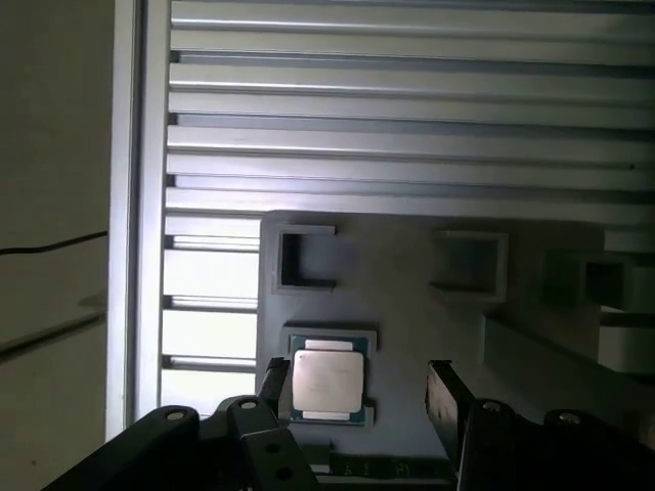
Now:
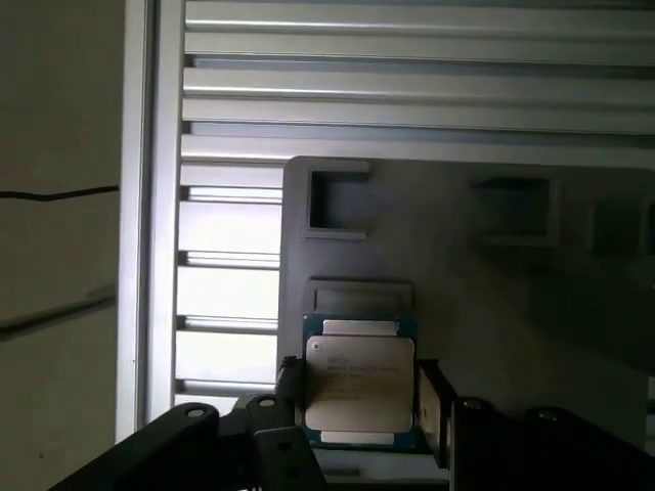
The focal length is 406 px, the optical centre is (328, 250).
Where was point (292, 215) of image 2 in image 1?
[268, 264]
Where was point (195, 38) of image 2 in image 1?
[179, 97]
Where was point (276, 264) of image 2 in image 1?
[256, 307]
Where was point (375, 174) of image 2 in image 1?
[343, 230]
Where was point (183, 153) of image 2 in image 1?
[168, 205]
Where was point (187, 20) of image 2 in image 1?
[172, 80]
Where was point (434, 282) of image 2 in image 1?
[398, 327]
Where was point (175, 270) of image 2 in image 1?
[160, 313]
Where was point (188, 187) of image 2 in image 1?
[173, 236]
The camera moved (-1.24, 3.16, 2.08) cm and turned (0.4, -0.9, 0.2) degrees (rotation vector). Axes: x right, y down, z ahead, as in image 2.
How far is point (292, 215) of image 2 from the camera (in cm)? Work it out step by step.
In image 1: (268, 264)
Lens distortion: small
With the camera's turn undone = (268, 264) rotated by (-0.4, 0.9, -0.2) degrees = (275, 267)
Parallax in y = 267 - 215 = 52 px
Pixels from centre = 267 - 250 = 17 px
Depth = (focal length * move down - pixels from centre * move ahead) / parallax = (406 * 3.16 - 17 * 2.08) / 52 = (1282.96 - 35.36) / 52 = 1247.6 / 52 = 24.0 cm
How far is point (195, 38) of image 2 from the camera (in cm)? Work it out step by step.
In image 1: (179, 97)
Lens distortion: small
With the camera's turn undone = (179, 97) rotated by (-0.4, 0.9, -0.2) degrees = (186, 102)
Parallax in y = 102 - 38 = 64 px
Pixels from centre = 102 - 250 = -148 px
Depth = (focal length * move down - pixels from centre * move ahead) / parallax = (406 * 3.16 - (-148) * 2.08) / 64 = (1282.96 - (-307.84)) / 64 = 1590.8 / 64 = 24.9 cm
